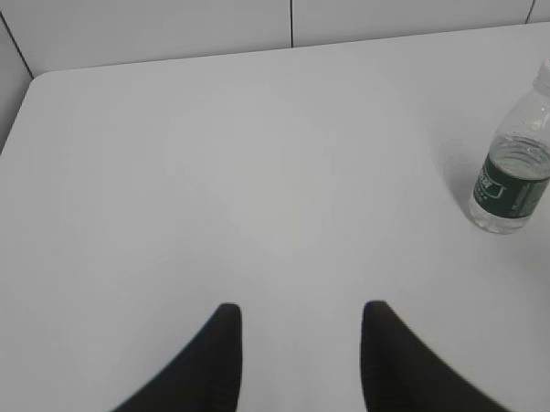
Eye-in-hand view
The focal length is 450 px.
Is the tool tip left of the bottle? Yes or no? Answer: Yes
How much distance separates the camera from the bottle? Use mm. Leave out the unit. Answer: 339
